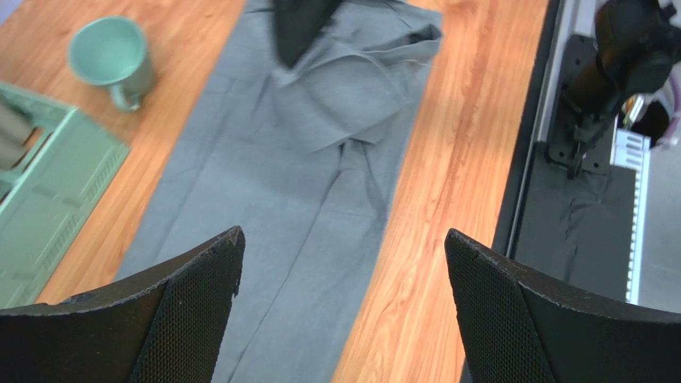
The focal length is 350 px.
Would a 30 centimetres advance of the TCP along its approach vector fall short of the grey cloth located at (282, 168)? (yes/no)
no
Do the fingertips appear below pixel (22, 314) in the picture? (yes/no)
no
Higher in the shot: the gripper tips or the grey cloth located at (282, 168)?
the grey cloth located at (282, 168)
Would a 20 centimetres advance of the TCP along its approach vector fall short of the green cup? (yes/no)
yes
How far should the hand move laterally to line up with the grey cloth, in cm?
7.2 centimetres to the left
